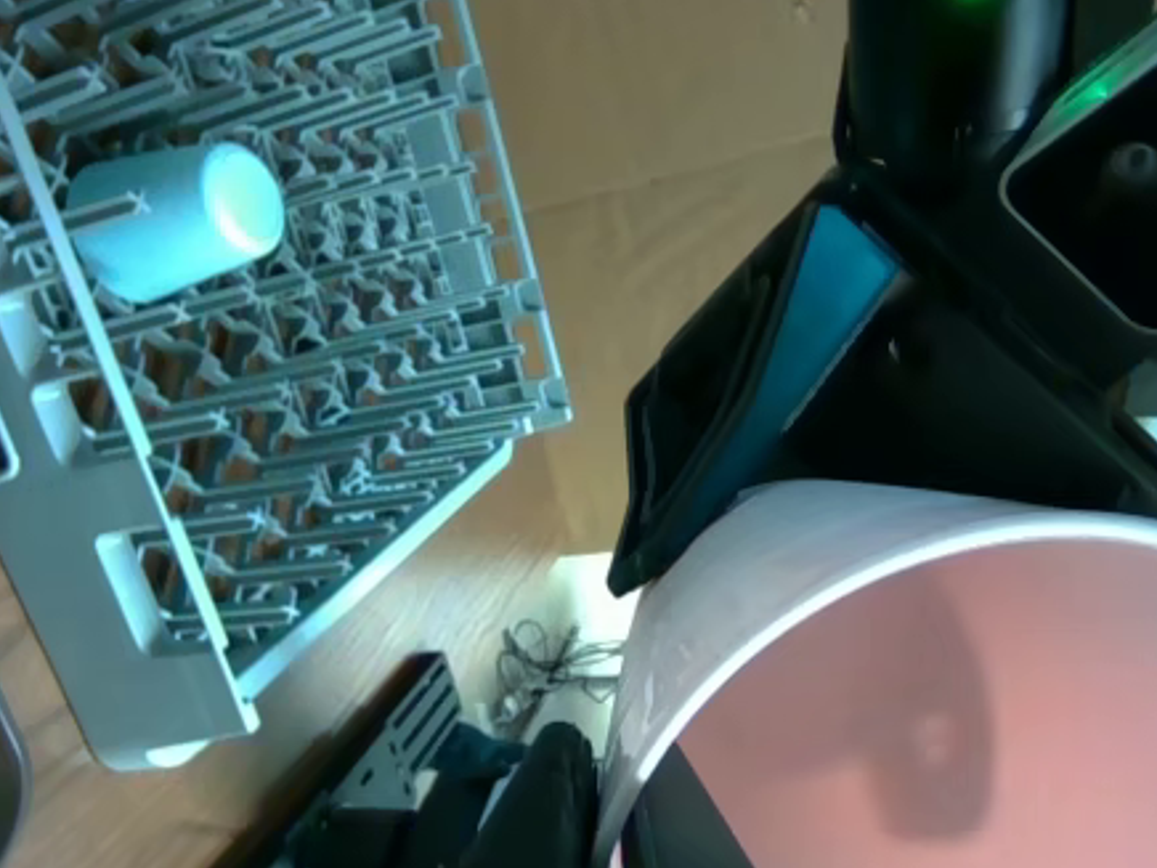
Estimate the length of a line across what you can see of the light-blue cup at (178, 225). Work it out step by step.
Physical size ≈ 6.3 cm
Endpoints: (162, 151), (191, 281)
Size in the image = √((191 − 162)² + (281 − 151)²) = 133 px
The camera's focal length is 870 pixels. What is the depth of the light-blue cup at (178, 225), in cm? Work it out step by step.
Distance from the camera = focal length × physical size / size in the image = 870 × 6.3 / 133 = 41.2 cm
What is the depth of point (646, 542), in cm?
13.7
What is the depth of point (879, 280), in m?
0.157
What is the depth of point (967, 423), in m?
0.159
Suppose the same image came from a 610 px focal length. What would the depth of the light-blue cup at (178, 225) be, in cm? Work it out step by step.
Distance from the camera = focal length × physical size / size in the image = 610 × 6.3 / 133 = 28.9 cm
